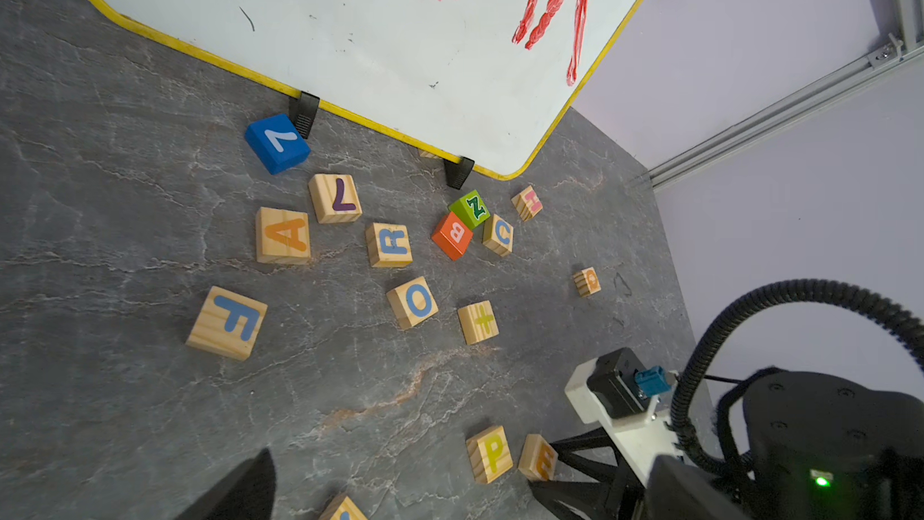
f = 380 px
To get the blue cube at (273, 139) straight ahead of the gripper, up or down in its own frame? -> up
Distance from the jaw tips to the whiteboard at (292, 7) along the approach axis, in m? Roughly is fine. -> 0.23 metres
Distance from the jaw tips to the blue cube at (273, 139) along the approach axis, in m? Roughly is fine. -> 0.21 metres
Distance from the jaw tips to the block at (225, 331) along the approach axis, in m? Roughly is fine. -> 0.11 metres
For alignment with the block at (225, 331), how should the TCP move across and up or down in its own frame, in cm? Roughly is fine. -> 12 centimetres left / 4 centimetres down
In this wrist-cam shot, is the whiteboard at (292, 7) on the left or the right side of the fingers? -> left
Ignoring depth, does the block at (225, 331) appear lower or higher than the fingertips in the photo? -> higher
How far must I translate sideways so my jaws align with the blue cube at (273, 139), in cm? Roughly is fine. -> 12 centimetres left
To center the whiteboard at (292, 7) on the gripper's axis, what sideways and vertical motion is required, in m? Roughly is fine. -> 0.10 metres left / 0.12 metres up
